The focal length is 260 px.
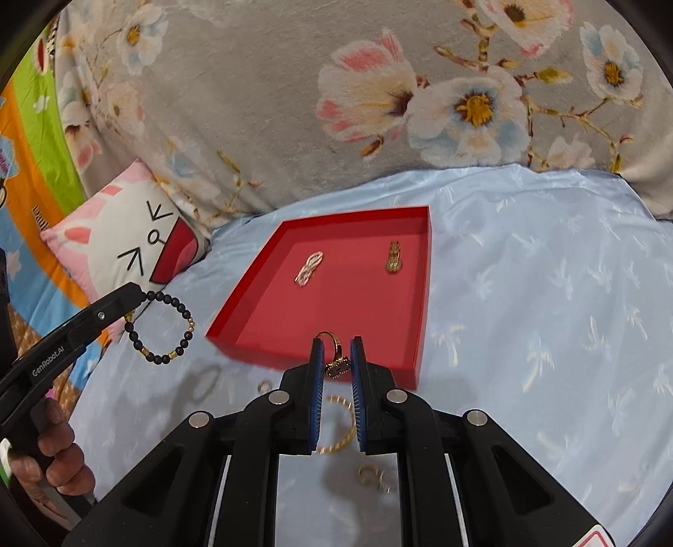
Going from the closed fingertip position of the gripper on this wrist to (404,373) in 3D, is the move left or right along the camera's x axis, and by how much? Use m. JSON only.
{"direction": "right", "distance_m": 0.051}

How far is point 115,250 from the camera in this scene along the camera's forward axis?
42.3 centimetres

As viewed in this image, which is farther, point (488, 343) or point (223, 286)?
point (223, 286)

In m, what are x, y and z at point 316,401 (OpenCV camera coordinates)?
(-0.007, 0.038, 0.076)

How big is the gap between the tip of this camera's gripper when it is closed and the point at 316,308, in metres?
0.203

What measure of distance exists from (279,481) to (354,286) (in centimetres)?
24.7

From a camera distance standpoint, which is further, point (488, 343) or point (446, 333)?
point (446, 333)

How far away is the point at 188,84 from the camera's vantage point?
32.0 centimetres

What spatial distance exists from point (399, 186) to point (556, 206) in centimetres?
27.8

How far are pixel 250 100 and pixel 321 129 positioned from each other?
0.143 meters

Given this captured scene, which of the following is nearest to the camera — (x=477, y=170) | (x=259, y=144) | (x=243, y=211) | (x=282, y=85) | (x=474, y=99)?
(x=474, y=99)

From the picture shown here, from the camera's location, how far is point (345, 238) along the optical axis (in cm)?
41.8

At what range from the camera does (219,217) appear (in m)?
0.616

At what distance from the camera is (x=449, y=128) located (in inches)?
13.84

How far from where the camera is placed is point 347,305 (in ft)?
1.046

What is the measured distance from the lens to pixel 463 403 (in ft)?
0.628

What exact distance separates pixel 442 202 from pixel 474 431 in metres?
0.369

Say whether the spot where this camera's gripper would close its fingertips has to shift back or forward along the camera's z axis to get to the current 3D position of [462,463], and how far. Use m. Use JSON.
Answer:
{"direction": "back", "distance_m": 0.075}

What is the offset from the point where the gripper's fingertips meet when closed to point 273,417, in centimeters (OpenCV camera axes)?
(-2.0, 0.2, -6.3)

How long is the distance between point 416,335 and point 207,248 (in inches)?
24.68

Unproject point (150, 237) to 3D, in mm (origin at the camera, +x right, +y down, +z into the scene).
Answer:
(-441, -106, 491)

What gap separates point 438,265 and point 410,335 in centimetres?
10.9

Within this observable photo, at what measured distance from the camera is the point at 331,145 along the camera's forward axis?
0.428 meters

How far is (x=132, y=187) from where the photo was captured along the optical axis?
0.477 meters

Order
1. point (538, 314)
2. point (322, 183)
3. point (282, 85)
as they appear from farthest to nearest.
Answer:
1. point (322, 183)
2. point (282, 85)
3. point (538, 314)

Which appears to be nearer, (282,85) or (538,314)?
(538,314)

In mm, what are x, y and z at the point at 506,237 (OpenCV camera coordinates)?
(227, -61, 295)
